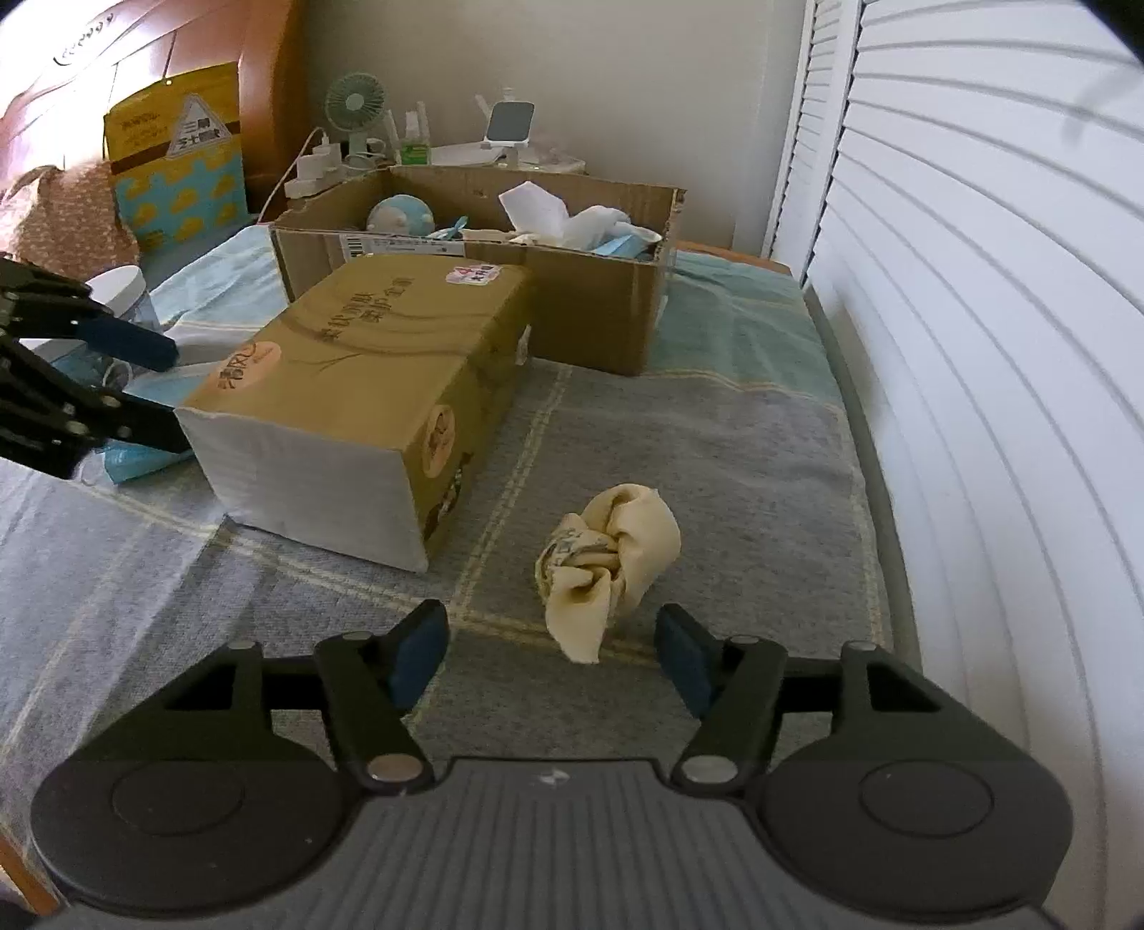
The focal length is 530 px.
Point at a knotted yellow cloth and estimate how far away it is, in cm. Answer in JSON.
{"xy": [601, 560], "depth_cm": 14.8}
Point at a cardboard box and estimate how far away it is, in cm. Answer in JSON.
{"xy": [343, 431], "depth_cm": 14.3}
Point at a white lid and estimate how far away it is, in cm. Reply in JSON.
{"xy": [116, 288], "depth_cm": 21.6}
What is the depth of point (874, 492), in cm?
23.4
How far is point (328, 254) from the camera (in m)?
0.26
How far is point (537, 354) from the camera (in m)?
0.27
